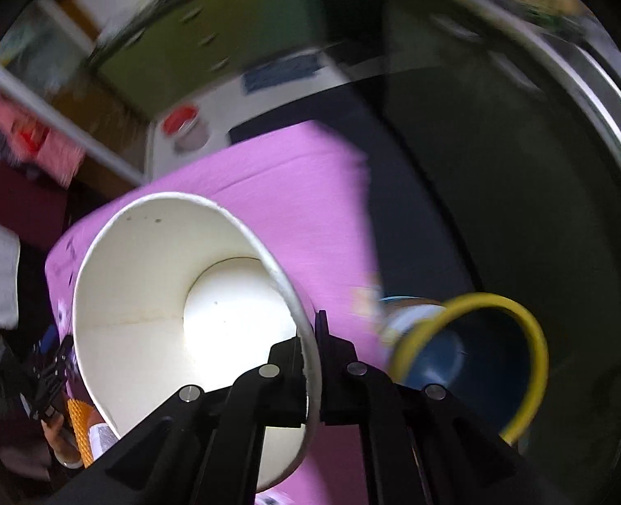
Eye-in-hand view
Does the white paper cup located at (166, 293) fall at a range of less than 10 inches from the camera? Yes.
Need depth of the point at (126, 289) from the camera. I need it in inches. Reply in plain English. The camera is 4.9 inches from the point at (126, 289).
Let me check the distance from the point at (158, 302) to the white paper cup located at (166, 293). I need it in inches. Reply in plain English. Close to 0.3 inches.
The point at (158, 302) vs the point at (351, 45): is the first one nearer the camera? Yes.
What's the distance to the point at (357, 211) from the camera position, in inches? Reply in plain English. The depth is 10.0 inches.
So how much further back is the point at (124, 202) than the point at (117, 264), then, in inches? Reply in plain English. I'd say 7.3 inches.
What's the depth to the point at (257, 335), in inches? Reply in plain English. It's roughly 6.3 inches from the lens.
